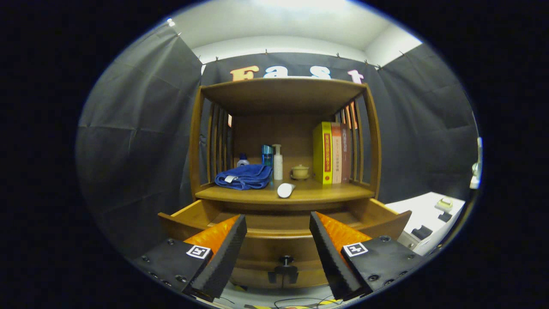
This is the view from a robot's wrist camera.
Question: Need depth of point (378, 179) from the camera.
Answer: 33.5 centimeters.

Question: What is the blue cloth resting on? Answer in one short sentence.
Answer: The blue cloth is resting on the wooden cabinet's shelf.

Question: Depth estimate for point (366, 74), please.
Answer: 101.4 centimeters.

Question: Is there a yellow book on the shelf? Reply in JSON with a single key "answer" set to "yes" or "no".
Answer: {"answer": "yes"}

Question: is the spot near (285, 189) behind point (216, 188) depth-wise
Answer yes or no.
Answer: No.

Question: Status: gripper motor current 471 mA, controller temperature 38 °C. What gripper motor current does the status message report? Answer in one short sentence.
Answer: The gripper motor current is 471 mA.

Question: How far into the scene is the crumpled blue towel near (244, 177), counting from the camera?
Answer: 47.0 centimeters.

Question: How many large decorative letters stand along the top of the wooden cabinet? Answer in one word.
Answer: Four

